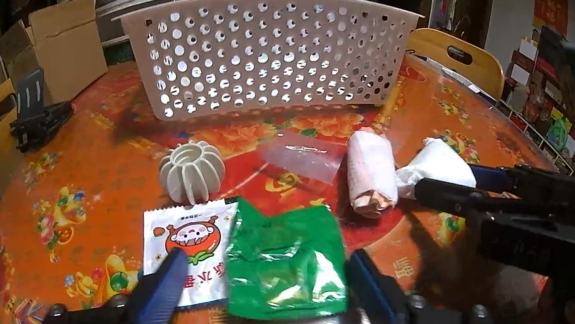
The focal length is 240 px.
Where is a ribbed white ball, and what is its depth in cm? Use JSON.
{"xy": [191, 173], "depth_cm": 14.0}
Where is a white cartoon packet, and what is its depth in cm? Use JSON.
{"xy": [188, 241], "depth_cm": 12.9}
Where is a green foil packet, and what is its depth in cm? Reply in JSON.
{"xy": [282, 264], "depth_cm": 10.7}
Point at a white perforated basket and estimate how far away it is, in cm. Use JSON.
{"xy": [267, 62], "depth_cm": 19.2}
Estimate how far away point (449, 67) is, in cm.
59.4
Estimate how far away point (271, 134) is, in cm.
22.0
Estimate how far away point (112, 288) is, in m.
0.12
